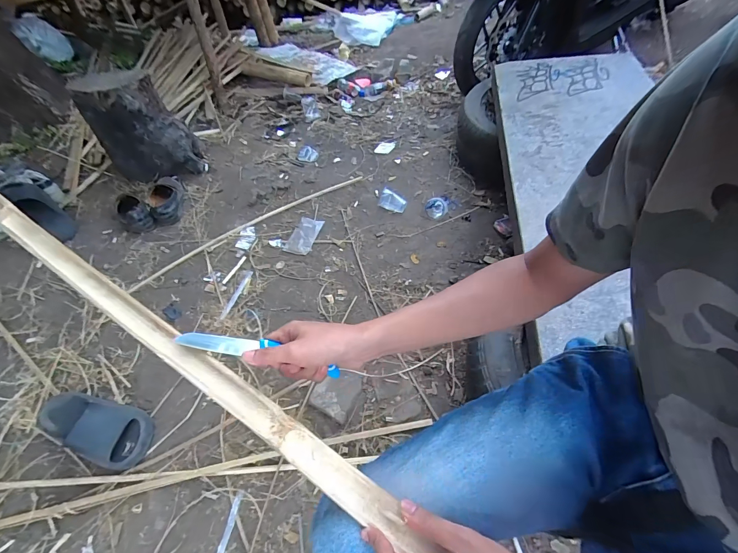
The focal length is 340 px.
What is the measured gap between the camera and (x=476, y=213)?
1.167 metres

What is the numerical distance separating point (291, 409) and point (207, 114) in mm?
1437

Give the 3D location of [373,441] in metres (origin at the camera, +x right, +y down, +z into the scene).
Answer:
(0.009, 0.372, 0.767)

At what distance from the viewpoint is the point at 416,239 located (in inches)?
44.25

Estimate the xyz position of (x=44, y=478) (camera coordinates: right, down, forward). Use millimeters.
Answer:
(-726, 451, 760)

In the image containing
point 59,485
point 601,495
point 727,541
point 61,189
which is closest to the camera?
point 727,541

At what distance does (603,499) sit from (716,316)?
9.51 inches

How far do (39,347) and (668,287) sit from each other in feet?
4.335

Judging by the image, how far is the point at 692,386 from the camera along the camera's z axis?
24.3cm

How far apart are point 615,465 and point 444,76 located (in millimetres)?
2135

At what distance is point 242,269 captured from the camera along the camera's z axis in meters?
1.089

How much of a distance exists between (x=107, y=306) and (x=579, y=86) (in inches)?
54.17

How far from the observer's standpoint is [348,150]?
1.468 m

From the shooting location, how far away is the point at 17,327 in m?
0.964

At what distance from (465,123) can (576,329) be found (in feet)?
3.574

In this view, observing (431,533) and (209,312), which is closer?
(431,533)

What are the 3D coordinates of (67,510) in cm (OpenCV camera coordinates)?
(-64.0, 49.6, 72.1)

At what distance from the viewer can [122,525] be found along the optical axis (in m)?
0.709

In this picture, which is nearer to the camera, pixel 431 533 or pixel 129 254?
pixel 431 533

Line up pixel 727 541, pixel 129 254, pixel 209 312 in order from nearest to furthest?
pixel 727 541
pixel 209 312
pixel 129 254

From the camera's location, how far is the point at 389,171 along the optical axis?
133.2 centimetres

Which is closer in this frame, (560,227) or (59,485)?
(560,227)

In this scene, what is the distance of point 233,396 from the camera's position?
356 millimetres
